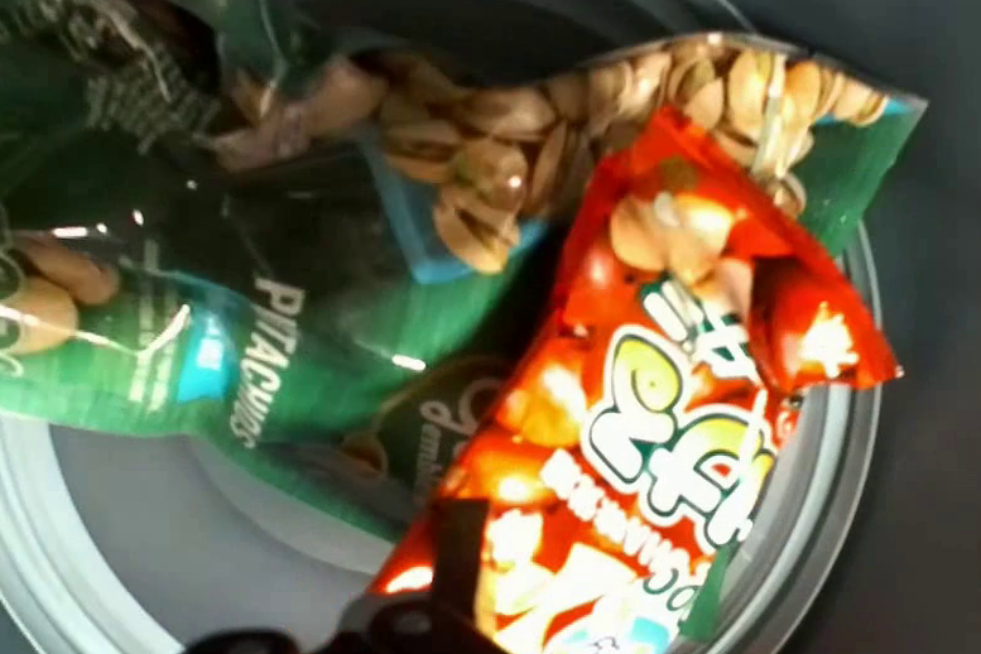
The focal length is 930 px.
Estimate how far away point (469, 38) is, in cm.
21.0
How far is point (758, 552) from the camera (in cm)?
24.4
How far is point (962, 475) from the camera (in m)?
0.216
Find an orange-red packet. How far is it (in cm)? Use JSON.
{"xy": [710, 318], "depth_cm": 18.7}
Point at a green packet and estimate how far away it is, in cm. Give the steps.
Position in the image: (227, 243)
Endpoints: (374, 531), (419, 54)
Size in pixels = sqrt((419 - 374)^2 + (531 - 54)^2) = 479 px
True size ≈ 9.7 cm
Depth = focal length * true size / size in pixels = 930 * 9.7 / 479 = 18.8 cm
